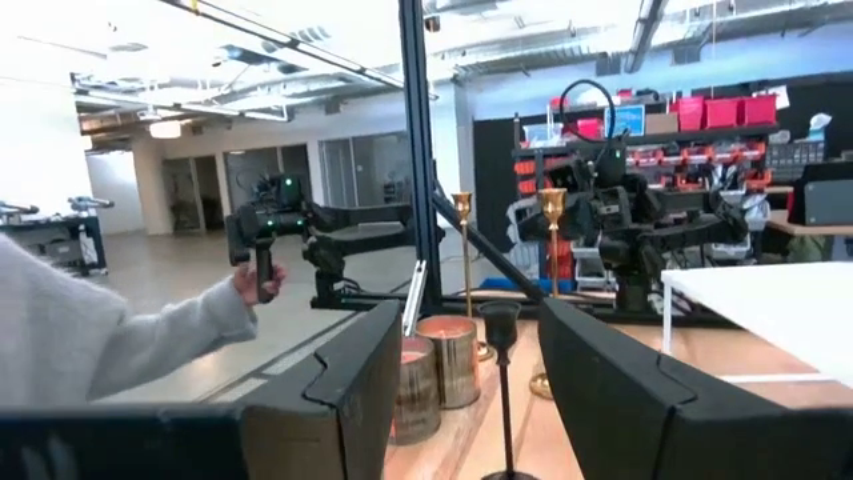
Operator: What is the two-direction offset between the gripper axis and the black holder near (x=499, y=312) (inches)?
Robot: 1.6 inches right / 4.1 inches down
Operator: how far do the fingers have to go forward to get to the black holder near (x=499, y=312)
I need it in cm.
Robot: 18.7 centimeters
